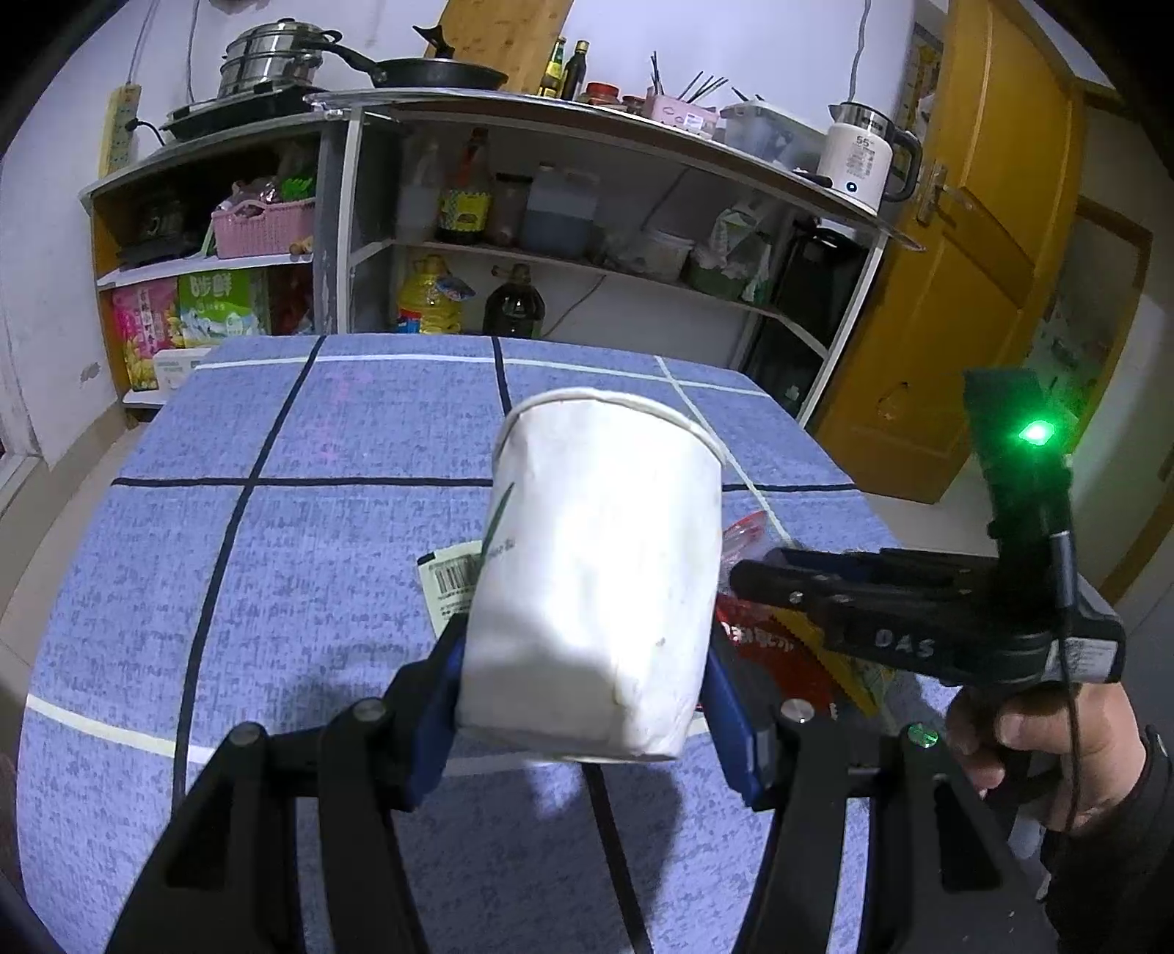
The pink basket at (283, 223) stays put while the white paper cup is moved to it. Is that move closer to the camera or farther from the camera?
Answer:
farther
Does the white paper cup measure narrower than 2.7 centimeters?
Answer:
no
left or right: which way must the pink basket at (283, 223) shift to be centred horizontally in the frame?
Answer:
right
Which direction in the image, down or up, should the white paper cup be moved toward the pink basket at (283, 223)?
Answer:
up
In comparison with the pink basket at (283, 223), is the white paper cup positioned left or right in the photo?
Answer:
right
